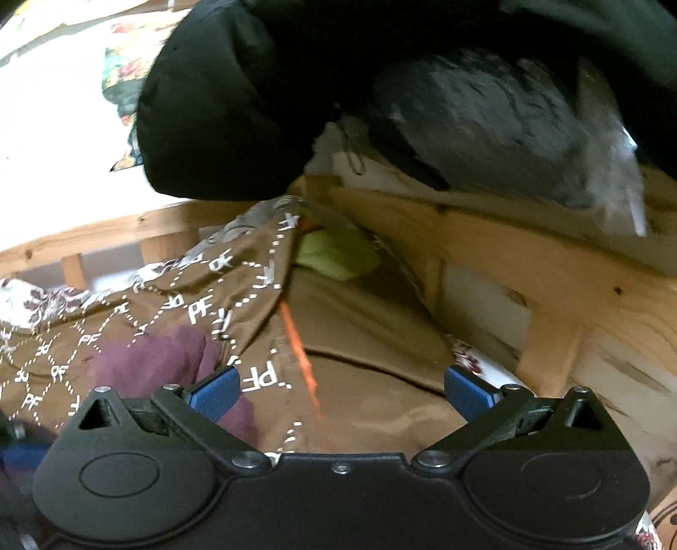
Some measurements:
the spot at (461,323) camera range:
13.1 inches.
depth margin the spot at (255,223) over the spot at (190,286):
3.2 inches.
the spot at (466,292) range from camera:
12.7 inches.
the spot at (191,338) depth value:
11.6 inches.
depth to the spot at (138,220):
19.1 inches.
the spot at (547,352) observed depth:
8.6 inches.
